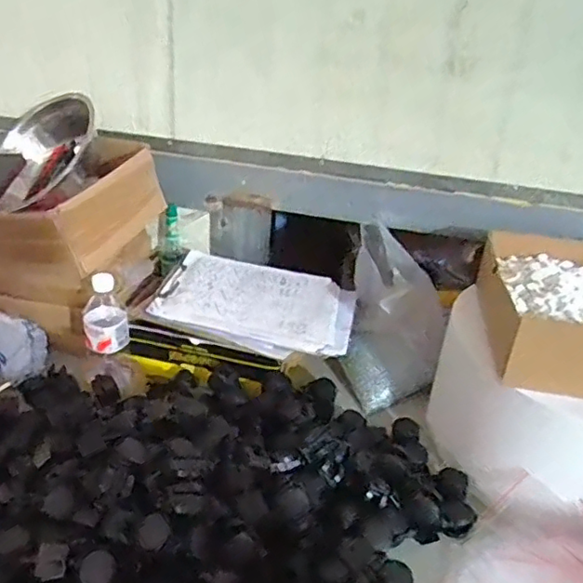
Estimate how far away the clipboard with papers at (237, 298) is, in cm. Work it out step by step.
Edge pixels: (157, 290), (351, 330)
Physical span ~ 35.6 cm
Apparent span = sqrt((351 - 157)**2 + (330 - 290)**2) = 198 px
Focal length ~ 600 px
Distance = focal length * physical span / apparent span = 600 * 35.6 / 198 = 107.9 cm
